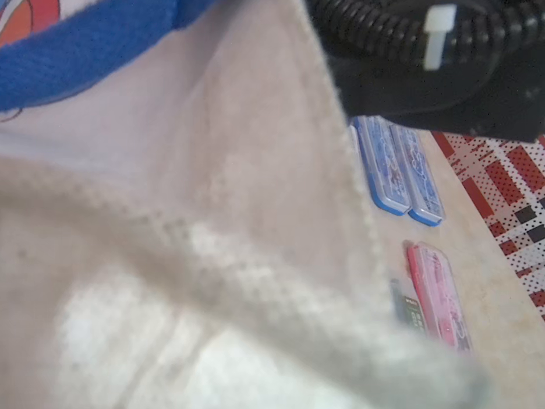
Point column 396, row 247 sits 51.6 cm from the camera.
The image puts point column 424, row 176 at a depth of 62.8 cm.
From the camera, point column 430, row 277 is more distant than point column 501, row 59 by 36.1 cm.
